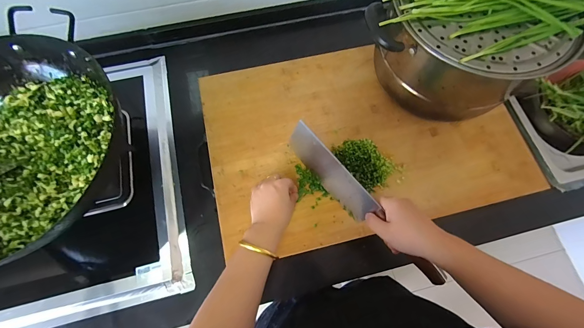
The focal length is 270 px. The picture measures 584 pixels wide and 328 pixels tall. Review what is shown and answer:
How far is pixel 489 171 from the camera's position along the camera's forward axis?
50.5 centimetres

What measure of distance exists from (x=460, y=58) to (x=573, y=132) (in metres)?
0.532

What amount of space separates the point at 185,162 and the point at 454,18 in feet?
1.695

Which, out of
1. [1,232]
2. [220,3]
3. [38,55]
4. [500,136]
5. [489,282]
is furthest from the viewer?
[220,3]

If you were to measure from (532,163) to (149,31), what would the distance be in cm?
83.9

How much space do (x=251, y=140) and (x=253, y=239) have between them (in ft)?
0.708

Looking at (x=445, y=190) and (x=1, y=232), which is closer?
(x=1, y=232)

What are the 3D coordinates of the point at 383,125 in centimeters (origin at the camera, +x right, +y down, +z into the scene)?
(18.0, -7.7, 53.4)

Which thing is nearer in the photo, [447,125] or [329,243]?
[329,243]

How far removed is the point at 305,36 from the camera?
647mm

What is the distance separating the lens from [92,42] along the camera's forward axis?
56.0 cm

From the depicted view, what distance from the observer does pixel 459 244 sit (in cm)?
32.1

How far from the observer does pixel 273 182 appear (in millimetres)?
412

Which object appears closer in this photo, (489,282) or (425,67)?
(489,282)

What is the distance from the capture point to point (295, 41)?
2.106ft

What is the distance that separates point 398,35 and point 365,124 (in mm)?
170

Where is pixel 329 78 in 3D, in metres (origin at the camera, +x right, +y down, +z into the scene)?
(0.080, -0.183, 0.574)

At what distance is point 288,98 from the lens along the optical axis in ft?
1.812

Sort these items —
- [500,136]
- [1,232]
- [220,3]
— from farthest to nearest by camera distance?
[220,3], [500,136], [1,232]

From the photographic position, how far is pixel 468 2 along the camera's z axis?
397 millimetres

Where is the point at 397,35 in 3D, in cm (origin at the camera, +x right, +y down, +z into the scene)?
(16.2, -19.8, 41.7)

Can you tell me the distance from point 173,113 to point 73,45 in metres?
0.189

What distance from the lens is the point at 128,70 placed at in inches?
22.74
